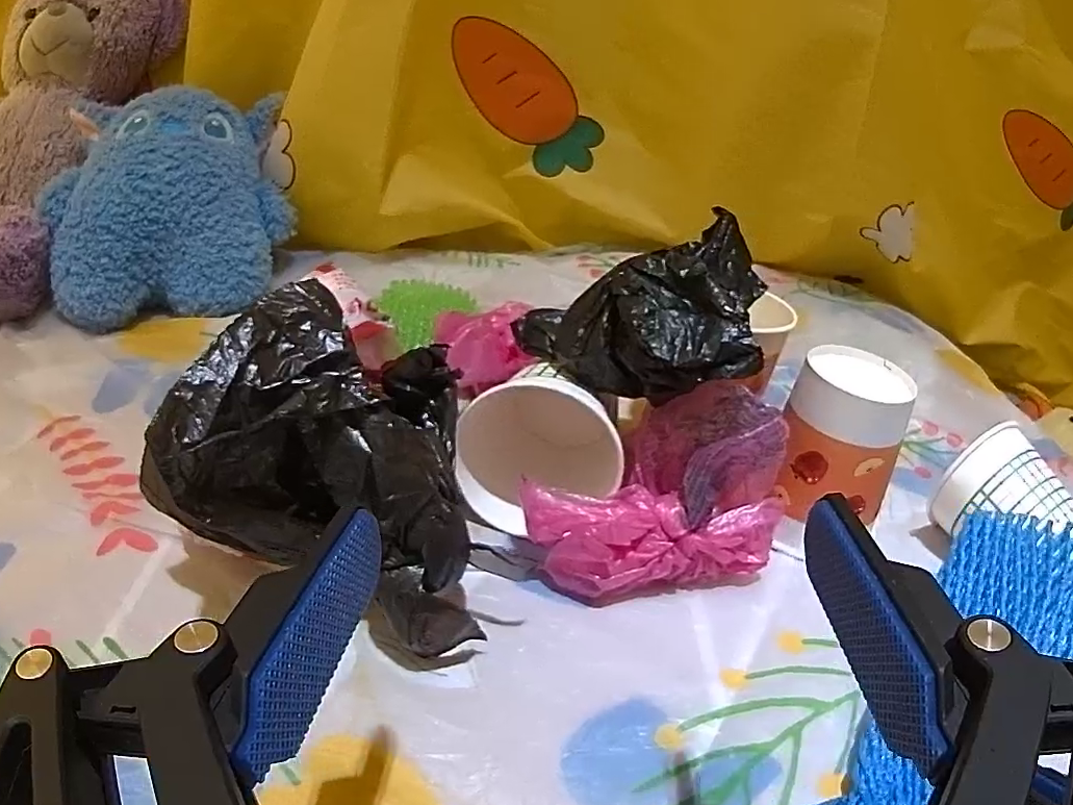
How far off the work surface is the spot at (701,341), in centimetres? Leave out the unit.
9.4
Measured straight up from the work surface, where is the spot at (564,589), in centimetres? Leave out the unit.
0.0
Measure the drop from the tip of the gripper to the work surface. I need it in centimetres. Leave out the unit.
9.4
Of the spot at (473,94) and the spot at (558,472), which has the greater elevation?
spot at (473,94)
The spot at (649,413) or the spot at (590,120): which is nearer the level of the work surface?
spot at (649,413)
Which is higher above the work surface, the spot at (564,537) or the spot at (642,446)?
spot at (642,446)
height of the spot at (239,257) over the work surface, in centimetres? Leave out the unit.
4.2
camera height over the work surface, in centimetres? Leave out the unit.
18.1
